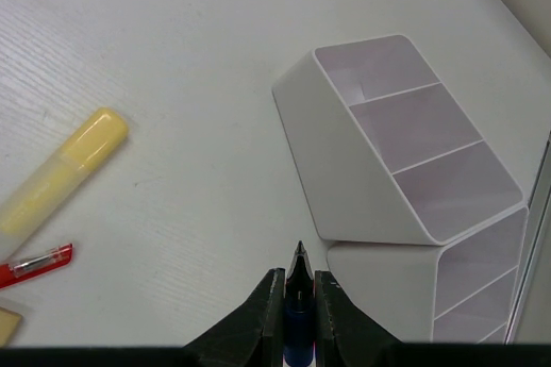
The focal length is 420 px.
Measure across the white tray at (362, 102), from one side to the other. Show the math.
Actual size ~ 13.5 cm
Opposite edges: (299, 174), (466, 118)
Size in pixels = sqrt((466 - 299)**2 + (174 - 118)**2) = 176 px
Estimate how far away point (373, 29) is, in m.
0.401
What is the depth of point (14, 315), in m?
0.248
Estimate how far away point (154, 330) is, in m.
0.295
